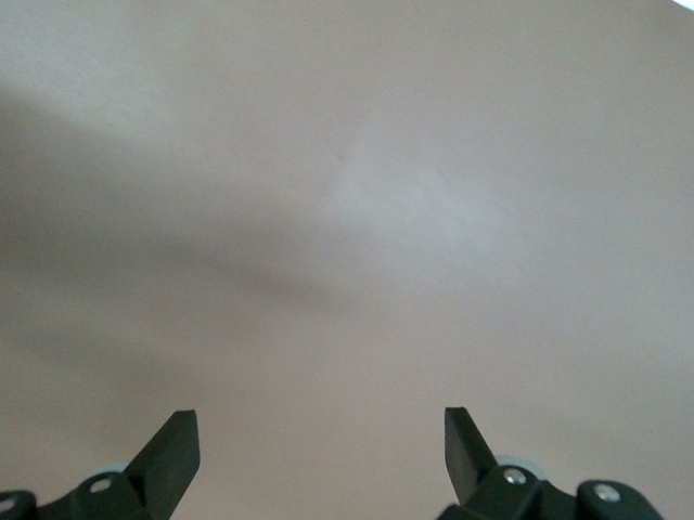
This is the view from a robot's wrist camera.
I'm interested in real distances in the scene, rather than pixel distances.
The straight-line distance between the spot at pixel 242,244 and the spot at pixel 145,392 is 20.9 centimetres.
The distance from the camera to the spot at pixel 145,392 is 48.0 centimetres.
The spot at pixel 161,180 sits 44.8 centimetres from the camera.
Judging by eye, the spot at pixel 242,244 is 45.7 centimetres from the camera.
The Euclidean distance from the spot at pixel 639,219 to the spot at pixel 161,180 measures 52.1 centimetres.
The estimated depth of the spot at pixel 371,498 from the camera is 50.0 centimetres.
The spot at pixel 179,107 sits 43.9 centimetres from the camera.
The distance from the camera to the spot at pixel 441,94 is 43.7 centimetres.
